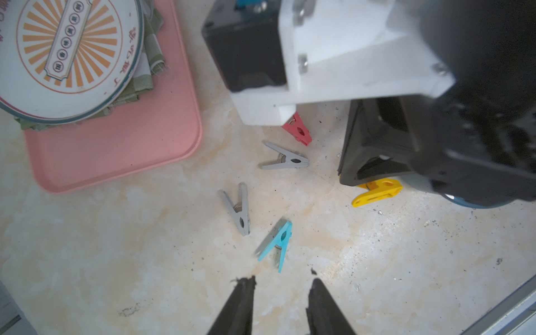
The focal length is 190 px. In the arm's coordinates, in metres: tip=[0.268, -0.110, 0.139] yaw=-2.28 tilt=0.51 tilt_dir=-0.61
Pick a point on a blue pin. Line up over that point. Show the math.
Blue pin: at (280, 241)
Going straight down, the gripper lands at: (279, 228)
Gap right in the picture ≈ 0.001 m
Gap up in the picture ≈ -0.014 m
Picture right, in the arm's axes = (cos(yaw), sin(yaw)) = (cos(-2.28), sin(-2.28)) = (-0.651, -0.759)
Picture up, in the arm's axes = (-sin(yaw), cos(yaw)) = (0.759, -0.651)
Move = gap right × picture right + gap up × picture up = 0.001 × (-0.651, -0.759) + (-0.014) × (0.759, -0.651) = (-0.011, 0.008) m
Goal = tip + move = (0.268, -0.110) + (-0.011, 0.008) = (0.257, -0.102) m
Distance to move = √((-0.011)² + 0.008²) = 0.014 m
Lined up already (within 0.02 m)? 0.014 < 0.02, so yes
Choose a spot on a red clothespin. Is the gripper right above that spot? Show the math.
Red clothespin: at (294, 126)
Going straight down, the gripper lands at: (279, 228)
Gap right in the picture ≈ 0.018 m
Gap up in the picture ≈ 0.108 m
Picture right, in the arm's axes = (cos(yaw), sin(yaw)) = (cos(-2.28), sin(-2.28)) = (-0.651, -0.759)
Picture up, in the arm's axes = (-sin(yaw), cos(yaw)) = (0.759, -0.651)
Move = gap right × picture right + gap up × picture up = 0.018 × (-0.651, -0.759) + 0.108 × (0.759, -0.651) = (0.070, -0.084) m
Goal = tip + move = (0.268, -0.110) + (0.070, -0.084) = (0.338, -0.194) m
Distance to move = √(0.070² + (-0.084)²) = 0.109 m
Lined up (within 0.02 m)? 0.109 ≥ 0.02, so no
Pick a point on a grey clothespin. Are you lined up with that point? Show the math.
Grey clothespin: at (239, 211)
Going straight down, the gripper lands at: (279, 228)
Gap right in the picture ≈ -0.046 m
Gap up in the picture ≈ 0.018 m
Picture right, in the arm's axes = (cos(yaw), sin(yaw)) = (cos(-2.28), sin(-2.28)) = (-0.651, -0.759)
Picture up, in the arm's axes = (-sin(yaw), cos(yaw)) = (0.759, -0.651)
Move = gap right × picture right + gap up × picture up = -0.046 × (-0.651, -0.759) + 0.018 × (0.759, -0.651) = (0.044, 0.023) m
Goal = tip + move = (0.268, -0.110) + (0.044, 0.023) = (0.312, -0.087) m
Distance to move = √(0.044² + 0.023²) = 0.050 m
Lined up (within 0.02 m)? 0.050 ≥ 0.02, so no
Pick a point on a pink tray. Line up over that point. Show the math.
Pink tray: at (149, 135)
Going straight down, the gripper lands at: (279, 228)
Gap right in the picture ≈ -0.160 m
Gap up in the picture ≈ 0.104 m
Picture right, in the arm's axes = (cos(yaw), sin(yaw)) = (cos(-2.28), sin(-2.28)) = (-0.651, -0.759)
Picture up, in the arm's axes = (-sin(yaw), cos(yaw)) = (0.759, -0.651)
Move = gap right × picture right + gap up × picture up = -0.160 × (-0.651, -0.759) + 0.104 × (0.759, -0.651) = (0.183, 0.054) m
Goal = tip + move = (0.268, -0.110) + (0.183, 0.054) = (0.451, -0.056) m
Distance to move = √(0.183² + 0.054²) = 0.191 m
Lined up already (within 0.02 m)? 0.191 ≥ 0.02, so no
